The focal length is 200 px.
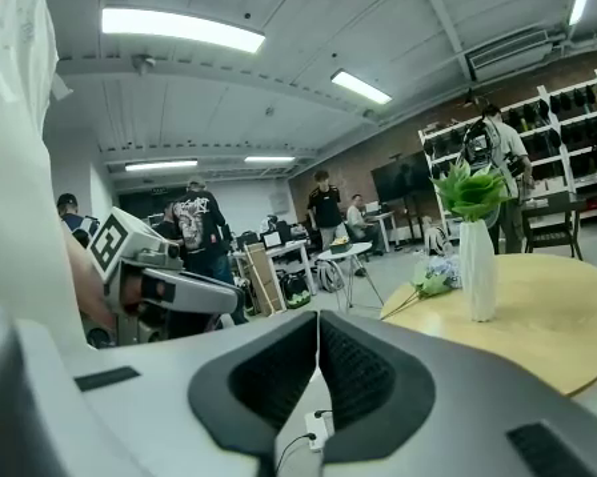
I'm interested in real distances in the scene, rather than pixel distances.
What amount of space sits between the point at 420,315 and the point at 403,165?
3.66 meters

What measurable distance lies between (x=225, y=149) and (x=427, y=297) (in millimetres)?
4319

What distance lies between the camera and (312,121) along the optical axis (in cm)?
357.3

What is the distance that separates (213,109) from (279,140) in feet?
6.21

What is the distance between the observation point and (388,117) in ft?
11.29

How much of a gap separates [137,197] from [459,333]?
5.92 m

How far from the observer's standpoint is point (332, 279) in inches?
104.05

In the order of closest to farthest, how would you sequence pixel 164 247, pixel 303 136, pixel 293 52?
pixel 164 247
pixel 293 52
pixel 303 136

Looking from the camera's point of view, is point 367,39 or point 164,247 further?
point 367,39

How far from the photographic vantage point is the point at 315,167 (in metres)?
5.22

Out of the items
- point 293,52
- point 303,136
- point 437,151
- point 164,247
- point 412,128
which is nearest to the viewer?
point 164,247

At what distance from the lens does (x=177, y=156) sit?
3303 millimetres

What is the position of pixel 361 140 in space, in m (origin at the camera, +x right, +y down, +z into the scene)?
(1.414, -2.218, 4.082)

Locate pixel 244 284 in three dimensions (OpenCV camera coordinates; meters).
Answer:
(-0.721, 0.617, 2.678)

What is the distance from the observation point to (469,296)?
0.32m

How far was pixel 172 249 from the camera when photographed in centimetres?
25.2

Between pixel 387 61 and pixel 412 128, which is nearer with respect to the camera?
pixel 387 61

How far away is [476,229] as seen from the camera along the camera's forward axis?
0.29 m

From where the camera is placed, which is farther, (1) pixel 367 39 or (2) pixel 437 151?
(2) pixel 437 151

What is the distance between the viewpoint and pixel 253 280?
2240 mm

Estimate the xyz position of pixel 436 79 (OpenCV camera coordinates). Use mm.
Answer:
(2330, -2711, 2336)

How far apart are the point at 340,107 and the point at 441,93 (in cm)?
191.7

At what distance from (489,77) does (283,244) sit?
14.070 feet
